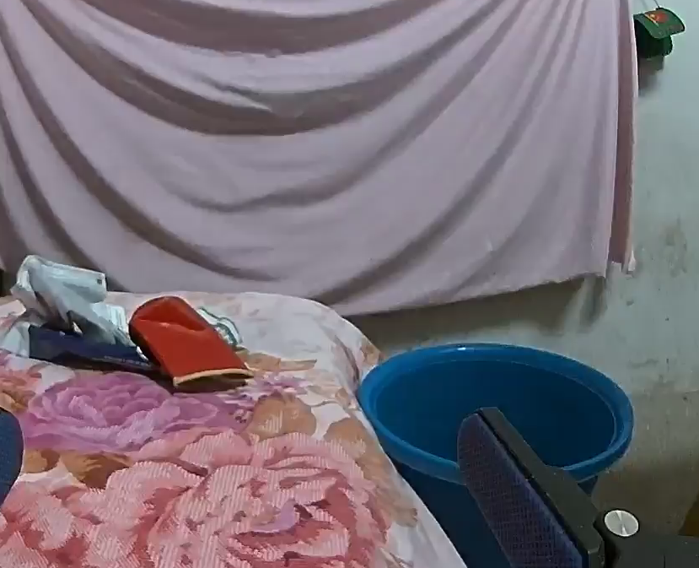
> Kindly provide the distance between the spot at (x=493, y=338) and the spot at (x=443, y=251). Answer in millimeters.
Looks like 325 millimeters.
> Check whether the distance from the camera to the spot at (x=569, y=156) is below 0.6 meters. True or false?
false
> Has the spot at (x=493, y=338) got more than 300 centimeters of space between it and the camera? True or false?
false
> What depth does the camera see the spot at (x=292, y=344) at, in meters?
It's about 0.428 meters away.
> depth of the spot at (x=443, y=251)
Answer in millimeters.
That's 1267 millimeters.
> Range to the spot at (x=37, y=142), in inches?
43.7 inches or so.
